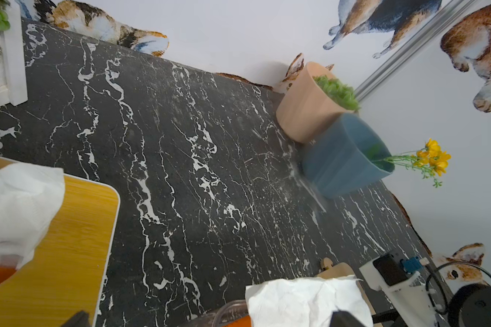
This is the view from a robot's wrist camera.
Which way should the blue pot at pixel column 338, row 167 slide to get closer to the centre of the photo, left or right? Left
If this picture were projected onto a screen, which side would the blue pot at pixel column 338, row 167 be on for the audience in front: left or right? Right
